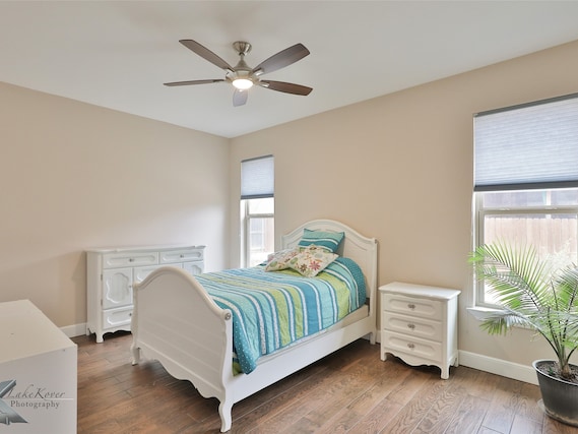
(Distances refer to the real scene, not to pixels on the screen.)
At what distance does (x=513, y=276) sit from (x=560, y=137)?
43.3 inches

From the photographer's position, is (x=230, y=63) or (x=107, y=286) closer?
(x=230, y=63)

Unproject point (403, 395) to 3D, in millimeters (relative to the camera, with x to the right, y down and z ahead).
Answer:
(835, 1298, 2272)

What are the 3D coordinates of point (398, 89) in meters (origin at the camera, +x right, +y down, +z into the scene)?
(1.10, -1.27, 3.13)

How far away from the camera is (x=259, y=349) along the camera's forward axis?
206 cm

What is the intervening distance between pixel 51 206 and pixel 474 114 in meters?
4.18

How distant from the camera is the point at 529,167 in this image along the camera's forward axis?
7.96 ft

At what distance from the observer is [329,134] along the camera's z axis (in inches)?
147

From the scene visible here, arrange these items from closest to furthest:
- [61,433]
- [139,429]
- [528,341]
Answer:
[61,433], [139,429], [528,341]

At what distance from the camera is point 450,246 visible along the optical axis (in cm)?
282

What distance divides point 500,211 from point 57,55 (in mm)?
3826

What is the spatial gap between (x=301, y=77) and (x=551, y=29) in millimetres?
1832

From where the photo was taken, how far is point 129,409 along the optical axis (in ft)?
6.89

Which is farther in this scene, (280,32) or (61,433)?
(280,32)

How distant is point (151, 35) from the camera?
2.22 m

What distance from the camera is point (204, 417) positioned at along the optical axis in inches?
79.4

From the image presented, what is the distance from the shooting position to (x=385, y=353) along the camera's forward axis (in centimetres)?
286

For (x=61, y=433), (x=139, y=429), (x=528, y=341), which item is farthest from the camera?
(x=528, y=341)

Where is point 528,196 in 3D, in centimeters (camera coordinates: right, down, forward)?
(194, -16, 252)

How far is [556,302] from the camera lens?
6.72 ft

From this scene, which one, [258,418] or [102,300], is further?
[102,300]

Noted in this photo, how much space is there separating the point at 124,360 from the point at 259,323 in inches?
62.6

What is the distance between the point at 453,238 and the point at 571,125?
3.83ft
